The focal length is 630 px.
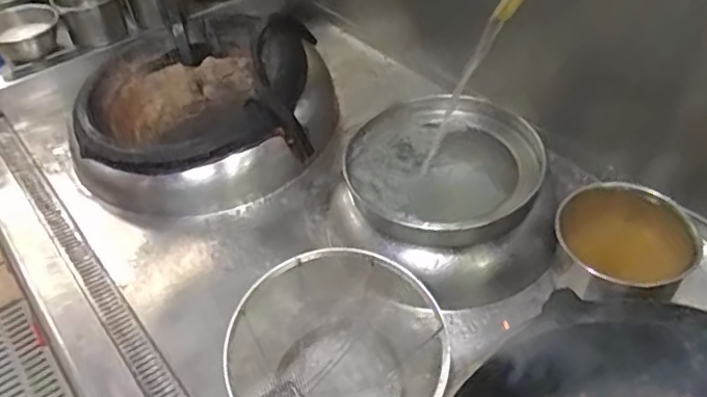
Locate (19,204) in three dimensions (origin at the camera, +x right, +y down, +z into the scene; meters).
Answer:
(-0.615, 0.011, 1.164)

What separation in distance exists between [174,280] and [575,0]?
2.933ft

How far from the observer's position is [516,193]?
3.087ft

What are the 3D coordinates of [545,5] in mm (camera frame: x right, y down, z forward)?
(367, -369, 1211)

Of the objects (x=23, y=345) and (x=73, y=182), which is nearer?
(x=73, y=182)

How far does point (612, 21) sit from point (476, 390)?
83.9 centimetres

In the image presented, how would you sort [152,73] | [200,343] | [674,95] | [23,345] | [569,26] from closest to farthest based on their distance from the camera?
[200,343], [674,95], [569,26], [152,73], [23,345]

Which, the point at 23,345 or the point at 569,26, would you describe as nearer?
the point at 569,26

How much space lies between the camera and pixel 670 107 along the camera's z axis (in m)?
1.09

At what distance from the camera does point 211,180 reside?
44.88 inches

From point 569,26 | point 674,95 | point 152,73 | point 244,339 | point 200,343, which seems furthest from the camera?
point 152,73

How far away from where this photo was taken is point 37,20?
1.46 m

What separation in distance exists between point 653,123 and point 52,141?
1204mm

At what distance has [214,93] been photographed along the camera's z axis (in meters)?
1.45

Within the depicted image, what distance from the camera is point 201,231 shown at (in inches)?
44.78

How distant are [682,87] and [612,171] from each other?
0.18 m

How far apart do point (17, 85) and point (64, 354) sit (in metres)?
0.79

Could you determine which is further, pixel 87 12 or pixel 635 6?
pixel 87 12

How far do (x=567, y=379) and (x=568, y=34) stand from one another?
0.77 metres

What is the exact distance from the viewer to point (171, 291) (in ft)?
3.39

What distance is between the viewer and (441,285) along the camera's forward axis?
954mm

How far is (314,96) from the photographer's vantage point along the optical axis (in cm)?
121.0

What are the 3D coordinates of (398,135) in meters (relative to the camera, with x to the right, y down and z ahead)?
(0.076, -0.106, 1.062)
